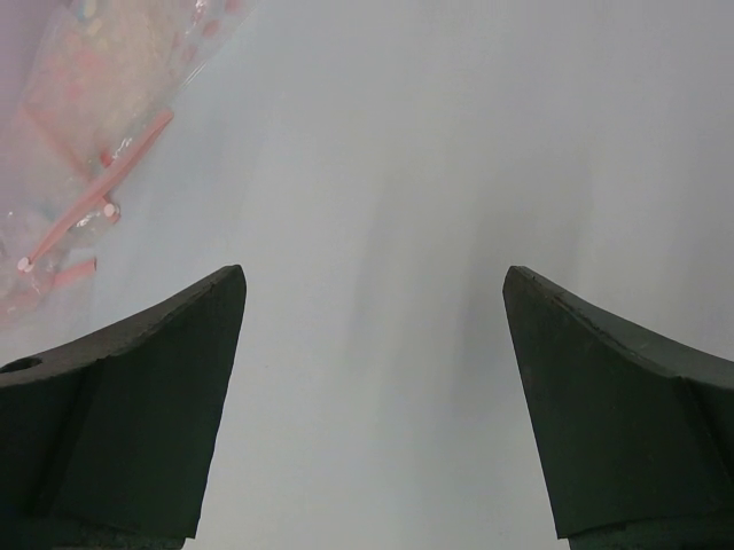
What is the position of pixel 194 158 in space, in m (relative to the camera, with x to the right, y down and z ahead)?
(-0.197, -0.101, 0.502)

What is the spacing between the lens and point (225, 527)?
0.35 m

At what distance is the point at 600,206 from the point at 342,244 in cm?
20.0

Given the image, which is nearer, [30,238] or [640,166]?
[640,166]

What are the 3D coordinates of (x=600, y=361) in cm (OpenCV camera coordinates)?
(4.6, 2.3, 9.3)

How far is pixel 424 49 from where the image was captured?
0.41m

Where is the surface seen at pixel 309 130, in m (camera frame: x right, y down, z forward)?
(-0.062, -0.116, 0.441)

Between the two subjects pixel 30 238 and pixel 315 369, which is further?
pixel 30 238

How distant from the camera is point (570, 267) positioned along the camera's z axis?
31.3 centimetres

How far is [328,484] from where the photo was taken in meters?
0.33

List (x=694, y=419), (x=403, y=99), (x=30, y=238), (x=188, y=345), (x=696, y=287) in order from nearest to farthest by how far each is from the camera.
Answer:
(x=694, y=419) → (x=188, y=345) → (x=696, y=287) → (x=403, y=99) → (x=30, y=238)

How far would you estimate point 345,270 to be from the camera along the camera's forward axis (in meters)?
0.38

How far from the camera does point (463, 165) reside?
36.5 centimetres

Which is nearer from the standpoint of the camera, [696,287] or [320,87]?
[696,287]

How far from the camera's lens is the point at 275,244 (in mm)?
421

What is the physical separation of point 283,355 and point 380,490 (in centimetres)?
13.4

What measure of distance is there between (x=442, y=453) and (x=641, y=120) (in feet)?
0.88

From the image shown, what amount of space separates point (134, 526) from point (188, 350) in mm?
41

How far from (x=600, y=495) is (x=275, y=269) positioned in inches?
13.77

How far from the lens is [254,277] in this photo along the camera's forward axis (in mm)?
421

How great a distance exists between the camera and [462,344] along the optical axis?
32.5 cm

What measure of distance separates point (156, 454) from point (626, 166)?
329 millimetres

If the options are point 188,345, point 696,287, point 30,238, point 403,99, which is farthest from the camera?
point 30,238
